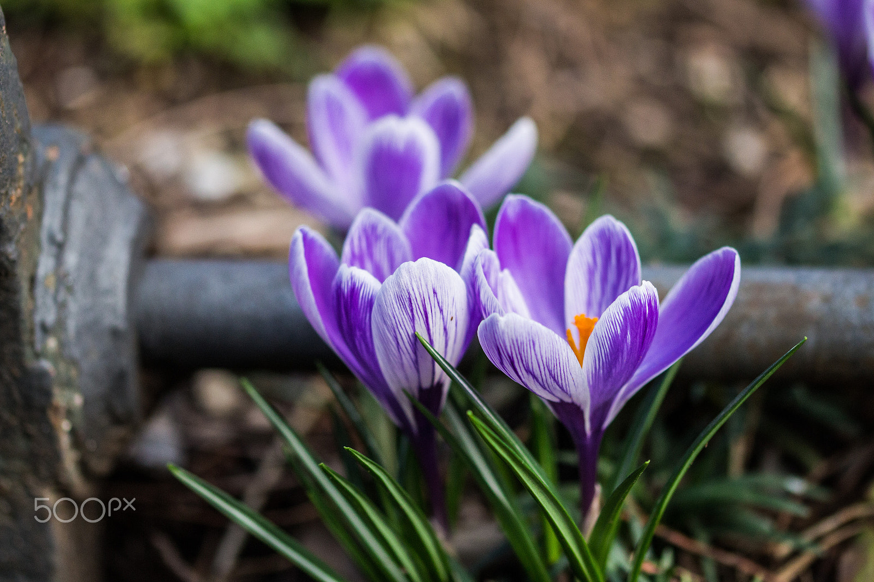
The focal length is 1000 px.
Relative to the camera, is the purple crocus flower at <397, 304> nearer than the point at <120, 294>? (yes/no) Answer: yes
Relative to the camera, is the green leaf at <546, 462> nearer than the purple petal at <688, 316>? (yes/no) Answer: no
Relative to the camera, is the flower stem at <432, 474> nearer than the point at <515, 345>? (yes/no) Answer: no
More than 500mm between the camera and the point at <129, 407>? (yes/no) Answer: no
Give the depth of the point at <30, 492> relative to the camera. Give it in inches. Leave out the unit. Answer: 10.2
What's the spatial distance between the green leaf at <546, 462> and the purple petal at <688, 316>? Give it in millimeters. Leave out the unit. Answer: 57
